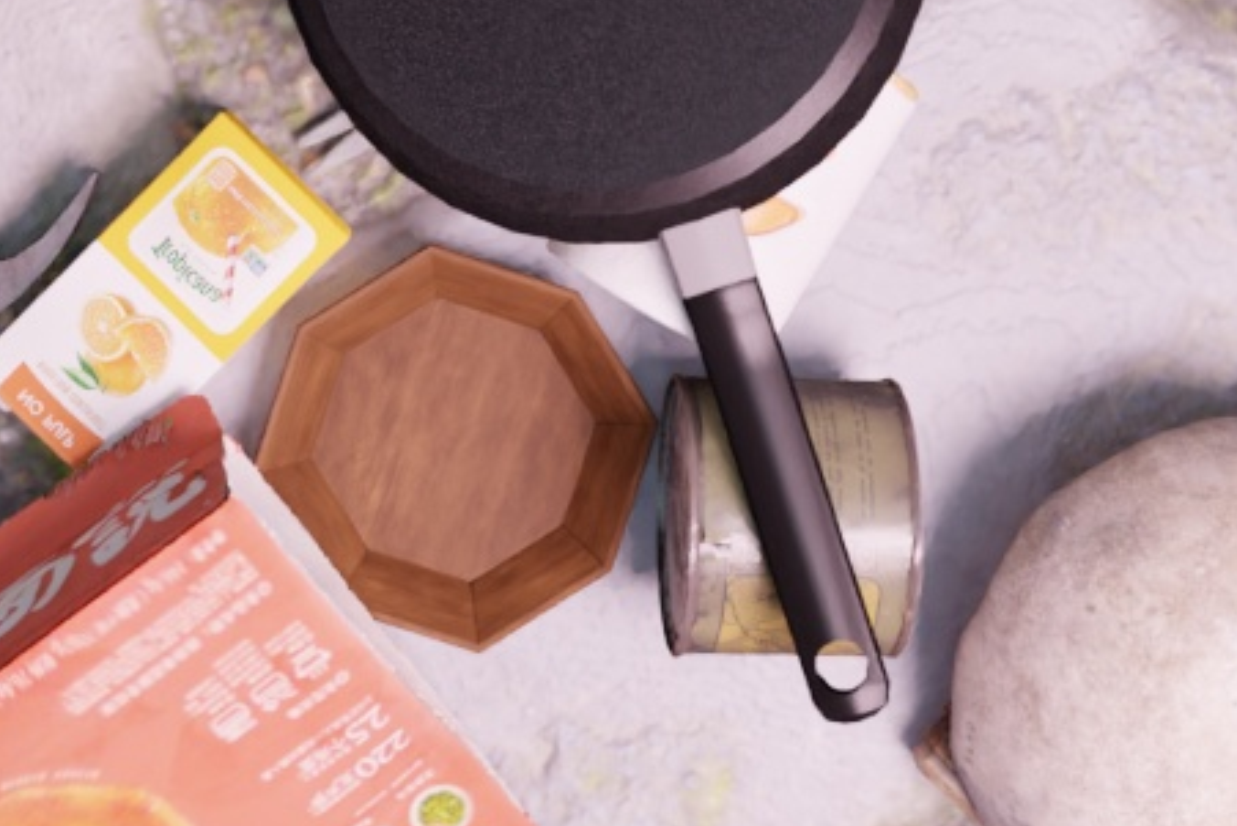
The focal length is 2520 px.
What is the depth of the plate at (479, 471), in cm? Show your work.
Endpoints: (360, 284), (559, 603)
True size ≈ 12.6 cm
Size in pixels = √((559 − 360)² + (603 − 284)²) = 376 px
Depth = focal length × true size / size in pixels = 2520 × 12.6 / 376 = 84.4 cm
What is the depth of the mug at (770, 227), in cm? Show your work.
Endpoints: (561, 264), (915, 90)
True size ≈ 12.8 cm
Size in pixels = √((915 − 561)² + (264 − 90)²) = 394 px
Depth = focal length × true size / size in pixels = 2520 × 12.8 / 394 = 81.9 cm
